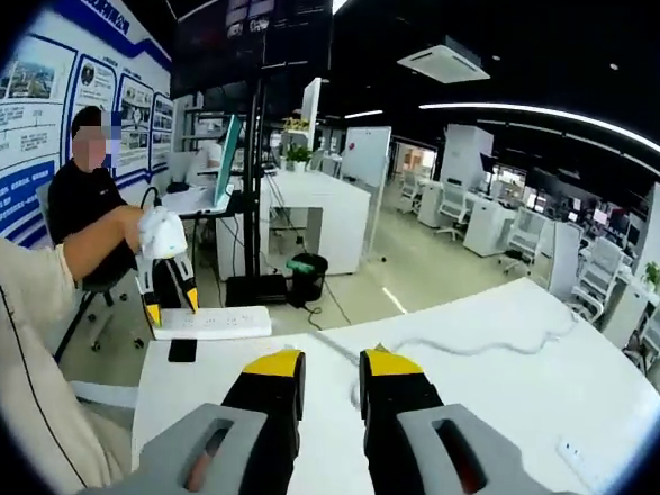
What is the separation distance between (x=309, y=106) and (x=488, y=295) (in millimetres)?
3238

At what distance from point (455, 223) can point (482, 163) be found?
54.59 inches

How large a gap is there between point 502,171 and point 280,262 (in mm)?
4924

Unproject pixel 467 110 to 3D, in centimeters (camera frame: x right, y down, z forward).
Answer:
(291.5, -290.1, 379.7)

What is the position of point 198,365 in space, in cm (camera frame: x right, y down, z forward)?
(-20.5, 18.4, 29.5)

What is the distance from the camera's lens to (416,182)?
4224 mm

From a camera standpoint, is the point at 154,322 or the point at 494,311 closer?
the point at 154,322

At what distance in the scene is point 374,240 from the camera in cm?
308.1

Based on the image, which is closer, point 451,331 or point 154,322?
point 154,322

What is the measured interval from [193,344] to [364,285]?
1.784m

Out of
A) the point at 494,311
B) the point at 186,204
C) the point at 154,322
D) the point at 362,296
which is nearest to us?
the point at 154,322

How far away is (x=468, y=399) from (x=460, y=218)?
3.446 metres

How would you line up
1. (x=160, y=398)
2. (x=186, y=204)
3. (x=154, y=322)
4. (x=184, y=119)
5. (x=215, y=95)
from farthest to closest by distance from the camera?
(x=184, y=119) > (x=215, y=95) > (x=186, y=204) > (x=154, y=322) > (x=160, y=398)

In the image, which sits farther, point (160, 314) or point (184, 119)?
point (184, 119)

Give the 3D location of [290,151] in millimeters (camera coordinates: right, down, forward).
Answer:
(-499, -1213, 2793)

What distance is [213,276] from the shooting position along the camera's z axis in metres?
1.866

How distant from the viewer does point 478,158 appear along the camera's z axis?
431.7 cm

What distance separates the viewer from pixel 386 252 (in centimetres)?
272.9

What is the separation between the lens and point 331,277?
2.098 metres

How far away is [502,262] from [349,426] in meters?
3.670

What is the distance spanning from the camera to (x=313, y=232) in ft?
6.658

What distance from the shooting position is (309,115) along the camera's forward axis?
2.877 m

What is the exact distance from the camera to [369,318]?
1608 millimetres
